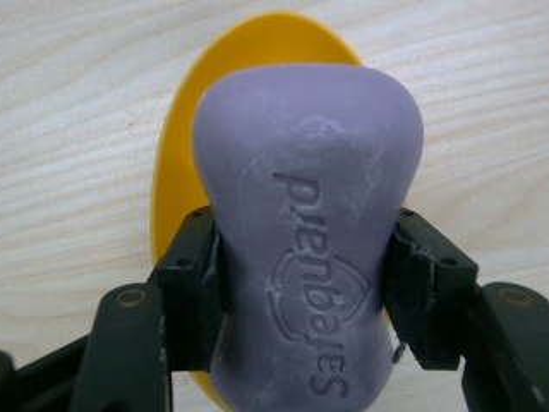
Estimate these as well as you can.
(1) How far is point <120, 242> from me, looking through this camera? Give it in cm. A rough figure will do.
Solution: About 16 cm.
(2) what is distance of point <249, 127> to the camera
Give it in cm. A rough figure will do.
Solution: It's 7 cm away.
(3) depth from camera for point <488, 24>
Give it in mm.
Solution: The depth is 169 mm.
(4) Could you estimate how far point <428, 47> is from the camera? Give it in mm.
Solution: Close to 167 mm.
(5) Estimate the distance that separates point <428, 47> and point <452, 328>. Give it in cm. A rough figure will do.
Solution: It comes to 14 cm.
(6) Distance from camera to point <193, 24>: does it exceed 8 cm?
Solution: Yes.
